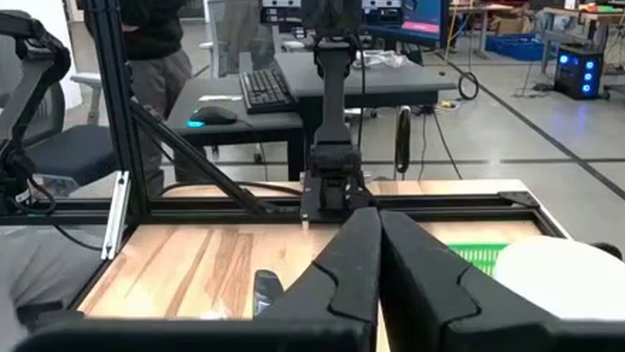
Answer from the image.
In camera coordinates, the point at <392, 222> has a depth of 4 in.
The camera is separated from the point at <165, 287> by 27 in.
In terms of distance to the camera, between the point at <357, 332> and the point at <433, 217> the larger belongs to the point at <433, 217>.
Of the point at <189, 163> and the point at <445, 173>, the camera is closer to the point at <189, 163>.
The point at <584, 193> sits 116 in from the camera.
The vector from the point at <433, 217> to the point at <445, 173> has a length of 97 in.
